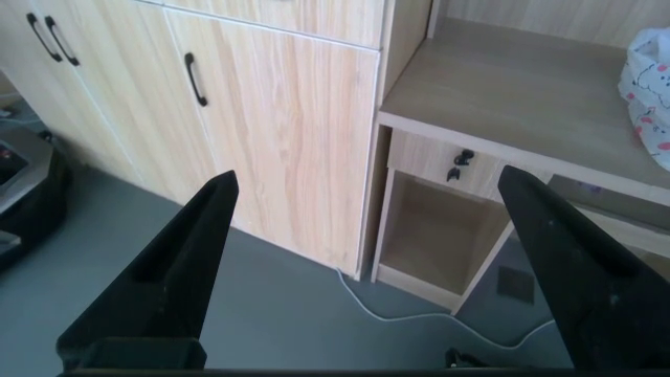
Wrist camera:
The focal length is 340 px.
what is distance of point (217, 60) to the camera I'd say 69.3 cm.
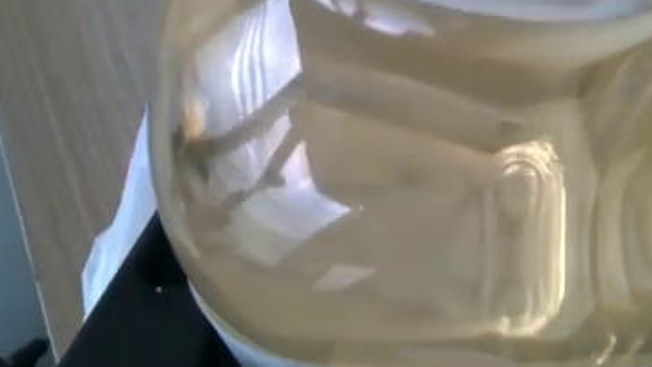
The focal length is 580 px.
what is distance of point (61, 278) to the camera I'd say 31.0 cm.
